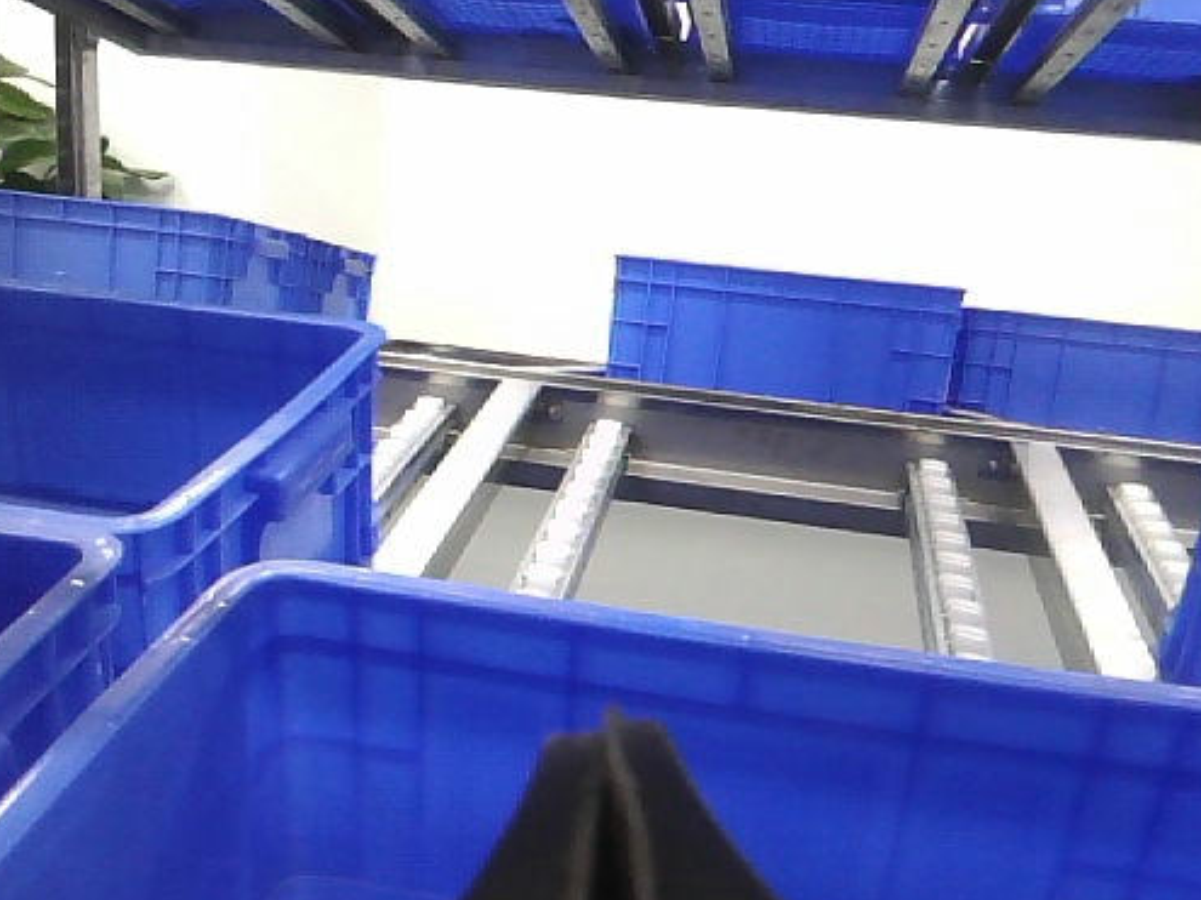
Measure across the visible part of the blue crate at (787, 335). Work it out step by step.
Real span: about 42.1 cm
Edge pixels: (615, 316), (952, 352)
Span in pixels = sqrt((952 - 615)^2 + (352 - 316)^2) = 339 px
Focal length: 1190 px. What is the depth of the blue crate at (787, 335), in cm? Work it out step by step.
Distance from the camera = focal length * real span / span in pixels = 1190 * 42.1 / 339 = 147.8 cm
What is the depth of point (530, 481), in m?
1.14
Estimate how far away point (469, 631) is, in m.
0.49
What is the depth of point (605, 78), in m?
2.07
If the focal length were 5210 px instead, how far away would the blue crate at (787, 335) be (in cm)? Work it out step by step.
Distance from the camera = focal length * real span / span in pixels = 5210 * 42.1 / 339 = 647.0 cm
